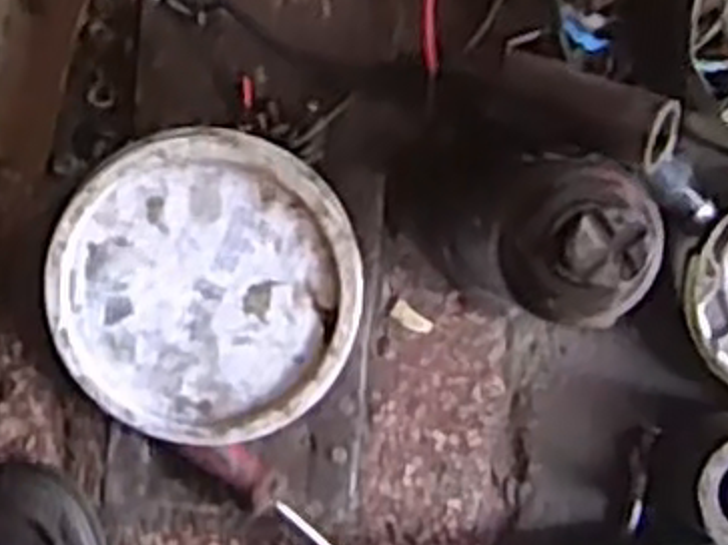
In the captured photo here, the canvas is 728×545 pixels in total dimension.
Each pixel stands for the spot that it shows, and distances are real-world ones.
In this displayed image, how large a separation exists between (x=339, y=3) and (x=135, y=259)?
17.4cm

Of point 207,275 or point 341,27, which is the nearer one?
point 207,275

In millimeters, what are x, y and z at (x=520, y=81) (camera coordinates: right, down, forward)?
(56, -69, 487)

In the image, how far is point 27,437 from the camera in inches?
24.96

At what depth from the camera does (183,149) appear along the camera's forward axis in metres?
0.508

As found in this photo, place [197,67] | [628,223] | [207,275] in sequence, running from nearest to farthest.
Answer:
[628,223]
[207,275]
[197,67]

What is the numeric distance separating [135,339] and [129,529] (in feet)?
0.492

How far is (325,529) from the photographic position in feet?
2.080

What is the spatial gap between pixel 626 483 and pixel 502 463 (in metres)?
0.060

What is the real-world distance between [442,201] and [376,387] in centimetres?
9.3

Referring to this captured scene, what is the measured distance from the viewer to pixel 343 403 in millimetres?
629

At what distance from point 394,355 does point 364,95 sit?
0.403ft

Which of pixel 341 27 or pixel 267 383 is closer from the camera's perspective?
pixel 267 383

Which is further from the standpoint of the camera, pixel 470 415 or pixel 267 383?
pixel 470 415

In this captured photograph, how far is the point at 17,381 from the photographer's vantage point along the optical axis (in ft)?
2.078

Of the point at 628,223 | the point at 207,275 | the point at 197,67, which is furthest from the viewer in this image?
the point at 197,67

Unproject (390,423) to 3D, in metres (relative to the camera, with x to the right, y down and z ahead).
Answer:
(0.012, 0.072, 0.632)

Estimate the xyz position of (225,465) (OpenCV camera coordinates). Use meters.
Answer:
(-0.064, 0.089, 0.611)

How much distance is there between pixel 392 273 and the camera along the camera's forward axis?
62.3 centimetres

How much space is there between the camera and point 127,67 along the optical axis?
0.624 m

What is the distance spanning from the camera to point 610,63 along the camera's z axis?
61.6 centimetres

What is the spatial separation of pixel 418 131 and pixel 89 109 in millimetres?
154

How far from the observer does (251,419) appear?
20.83 inches
